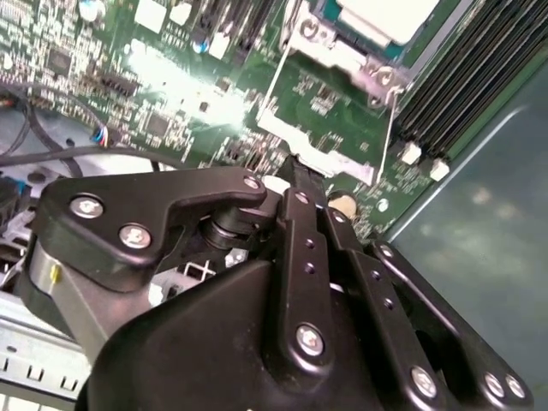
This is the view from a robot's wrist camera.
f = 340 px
What's the distance from my viewpoint to the point at (x=17, y=319)? I need it in centimetres. Digits only.

17.0

camera to the cpu near (x=387, y=14) distance pls
I need it in centimetres. Digits only.

15.7

How far does the camera sit from the point at (x=354, y=103)? I need it in centimetres. Digits only.

18.7

What's the distance from my viewpoint to the point at (x=464, y=121)? I need it in centimetres. Digits only.

18.7

What distance separates the point at (x=136, y=128) from the camera? I need it in centimetres. Digits only.

19.9

Work out how far the point at (x=446, y=376) is from the camera's viewpoint. I need it in centimetres. Digits only.

8.8

For this photo, is the point at (x=372, y=305) or the point at (x=197, y=236) closer to the camera?

point at (x=372, y=305)

How far off is the cpu near (x=387, y=14) from the point at (x=197, y=236)? I need it in centimetres. Digits only.

13.4

